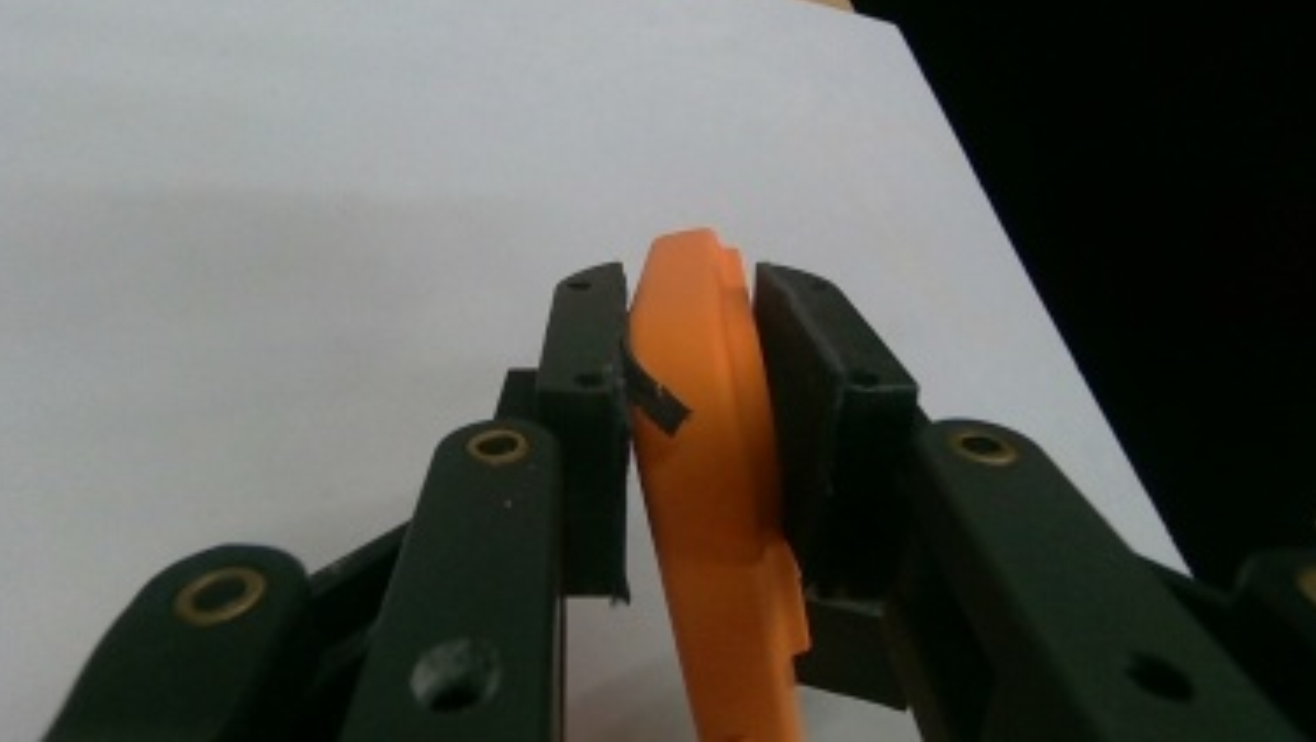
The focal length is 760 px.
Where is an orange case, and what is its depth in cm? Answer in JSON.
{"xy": [708, 467], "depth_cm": 8.9}
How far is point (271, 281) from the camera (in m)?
0.193
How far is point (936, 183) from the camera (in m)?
0.436
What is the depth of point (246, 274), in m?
0.191
